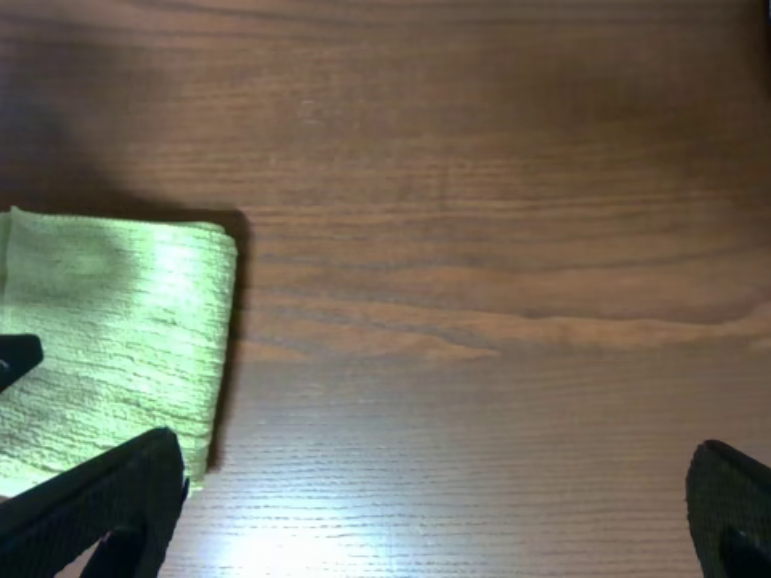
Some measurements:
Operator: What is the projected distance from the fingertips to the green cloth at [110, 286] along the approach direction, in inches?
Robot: 7.4 in
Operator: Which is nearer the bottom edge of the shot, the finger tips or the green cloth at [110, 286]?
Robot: The finger tips
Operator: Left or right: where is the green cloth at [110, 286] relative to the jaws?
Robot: Left
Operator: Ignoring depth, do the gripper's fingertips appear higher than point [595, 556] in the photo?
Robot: Yes
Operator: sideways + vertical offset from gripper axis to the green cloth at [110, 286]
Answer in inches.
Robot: Left by 7.1 in / down by 1.9 in
